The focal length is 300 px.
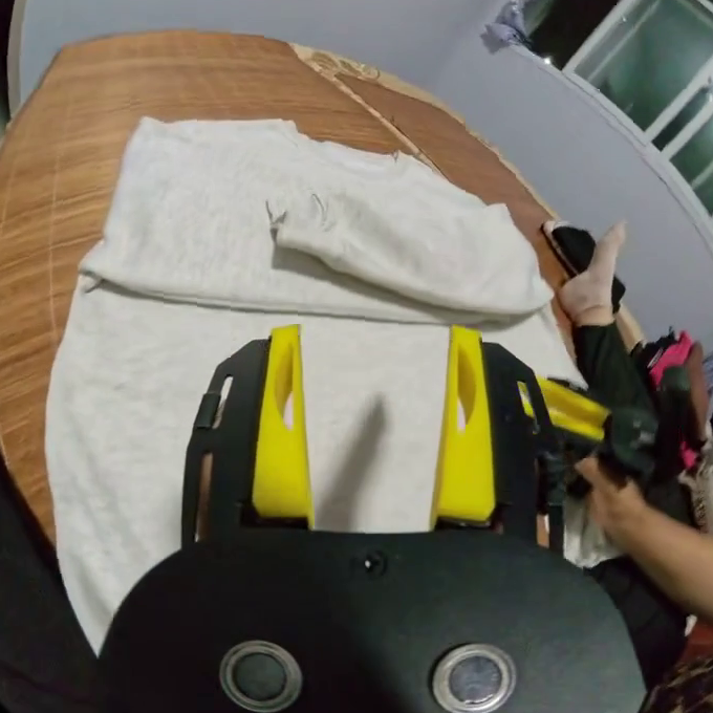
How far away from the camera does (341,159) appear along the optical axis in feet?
1.537

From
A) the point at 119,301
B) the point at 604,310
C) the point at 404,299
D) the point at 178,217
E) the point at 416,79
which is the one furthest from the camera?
the point at 416,79

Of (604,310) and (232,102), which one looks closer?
(232,102)

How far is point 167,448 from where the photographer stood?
0.198 metres

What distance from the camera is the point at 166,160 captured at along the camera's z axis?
0.283 metres

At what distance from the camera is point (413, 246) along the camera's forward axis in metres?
0.423

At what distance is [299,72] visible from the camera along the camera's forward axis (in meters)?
0.659

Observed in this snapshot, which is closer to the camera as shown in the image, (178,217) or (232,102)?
(178,217)

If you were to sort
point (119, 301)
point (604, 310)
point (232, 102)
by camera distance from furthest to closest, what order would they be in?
point (604, 310), point (232, 102), point (119, 301)

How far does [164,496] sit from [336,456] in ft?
0.483

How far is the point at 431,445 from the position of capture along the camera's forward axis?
1.002 ft

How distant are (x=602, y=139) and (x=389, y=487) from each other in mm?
2468

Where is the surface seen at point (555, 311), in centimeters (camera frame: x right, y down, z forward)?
(48.4, -10.3, 61.8)

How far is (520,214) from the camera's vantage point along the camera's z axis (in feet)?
2.673

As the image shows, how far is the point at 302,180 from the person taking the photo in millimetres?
391

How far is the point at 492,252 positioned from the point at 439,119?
0.955 metres

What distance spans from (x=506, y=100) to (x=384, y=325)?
8.445ft

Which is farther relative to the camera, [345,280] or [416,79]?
[416,79]

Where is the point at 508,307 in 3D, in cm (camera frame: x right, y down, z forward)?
(25.3, -7.9, 45.0)

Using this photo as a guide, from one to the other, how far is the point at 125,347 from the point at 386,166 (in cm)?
55.2

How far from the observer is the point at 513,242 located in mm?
535

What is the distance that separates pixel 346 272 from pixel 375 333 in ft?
0.261

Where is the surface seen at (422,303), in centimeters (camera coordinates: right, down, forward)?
(8.7, -7.0, 38.2)
